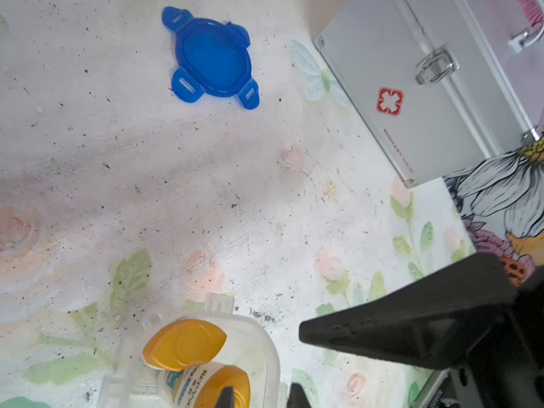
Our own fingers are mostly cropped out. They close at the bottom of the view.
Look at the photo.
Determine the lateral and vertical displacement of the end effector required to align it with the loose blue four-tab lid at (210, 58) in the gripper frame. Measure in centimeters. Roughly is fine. 6 cm left; 11 cm up
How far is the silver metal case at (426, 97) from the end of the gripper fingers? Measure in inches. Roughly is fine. 16 in
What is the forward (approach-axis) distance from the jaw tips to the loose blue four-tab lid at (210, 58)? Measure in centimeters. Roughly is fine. 31 cm
